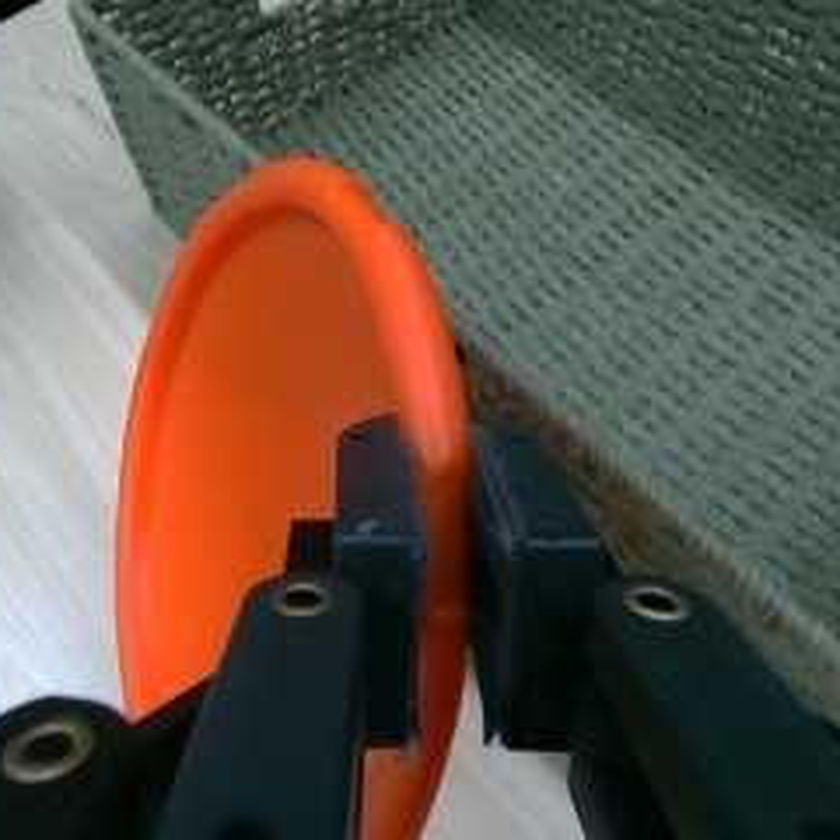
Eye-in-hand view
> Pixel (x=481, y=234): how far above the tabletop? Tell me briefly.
Pixel (x=481, y=234) is 0.0cm above the tabletop.
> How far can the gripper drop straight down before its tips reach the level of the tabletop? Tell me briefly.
The fingertips are 20.1cm off the tabletop.
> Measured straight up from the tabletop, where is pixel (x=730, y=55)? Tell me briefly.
Pixel (x=730, y=55) is 4.0cm above the tabletop.
